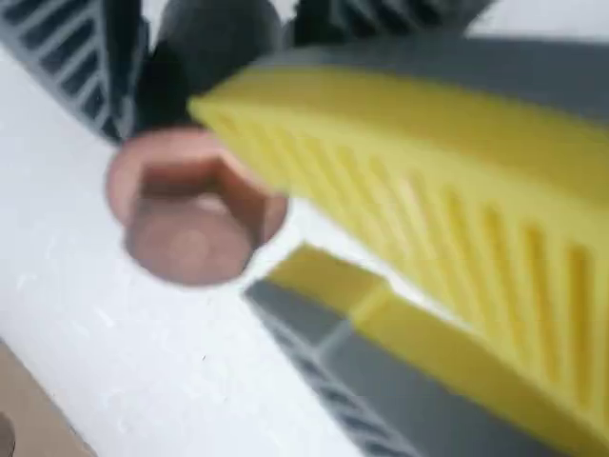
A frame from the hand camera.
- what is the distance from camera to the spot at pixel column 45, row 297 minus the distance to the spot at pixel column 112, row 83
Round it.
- 20 cm
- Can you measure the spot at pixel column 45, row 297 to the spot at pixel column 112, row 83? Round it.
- 25 cm
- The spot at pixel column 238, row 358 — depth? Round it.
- 27 cm
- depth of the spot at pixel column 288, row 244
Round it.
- 31 cm
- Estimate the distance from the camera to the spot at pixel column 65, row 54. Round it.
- 7 cm
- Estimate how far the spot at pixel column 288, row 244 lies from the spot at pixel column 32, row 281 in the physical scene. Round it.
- 17 cm
